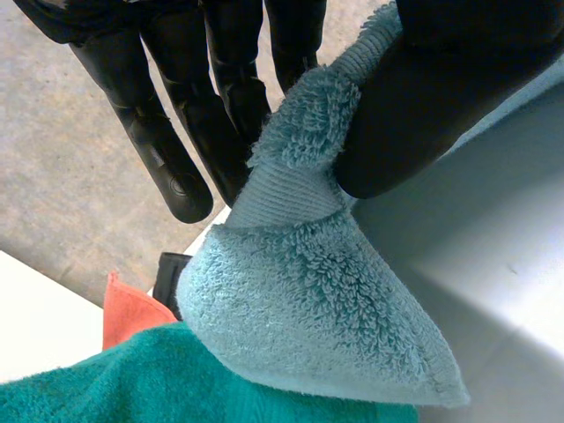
Is the point at (x=170, y=396) more distant from the camera than 8 cm?

yes

Is the point at (x=81, y=137) more distant from the camera than 20 cm?

yes

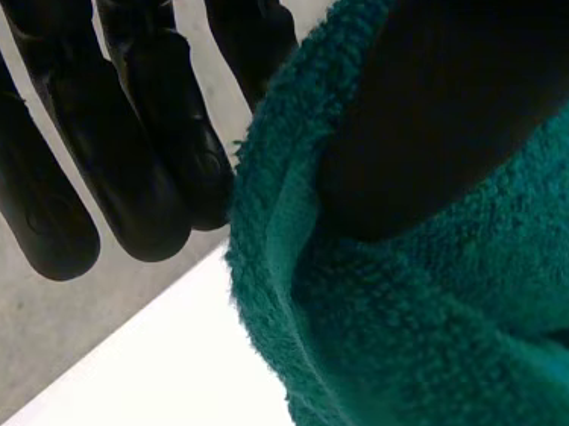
Is the point at (x=240, y=109) more distant from the camera than 130 cm?

no

Is the point at (x=204, y=285) more distant from the camera than 100 cm?

no

